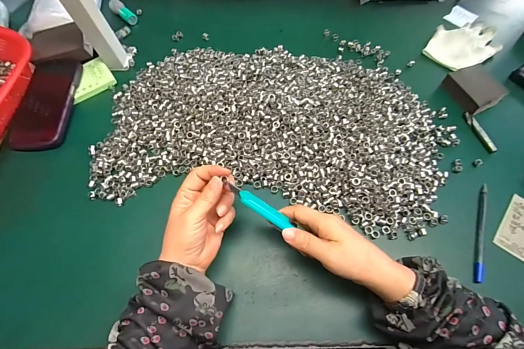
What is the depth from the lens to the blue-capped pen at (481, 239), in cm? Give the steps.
Opposite edges: (482, 185), (478, 283)
Real span across the line of sight ~ 13.1 cm
Apparent span = sqrt((482 - 478)**2 + (283 - 185)**2) = 98 px
Focal length ~ 270 px
Distance = focal length * real span / apparent span = 270 * 13.1 / 98 = 36.1 cm
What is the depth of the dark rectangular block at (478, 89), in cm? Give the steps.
Opposite edges: (453, 71), (486, 110)
Real span across the line of sight ~ 8.6 cm
Apparent span = sqrt((486 - 453)**2 + (110 - 71)**2) = 51 px
Distance = focal length * real span / apparent span = 270 * 8.6 / 51 = 45.5 cm
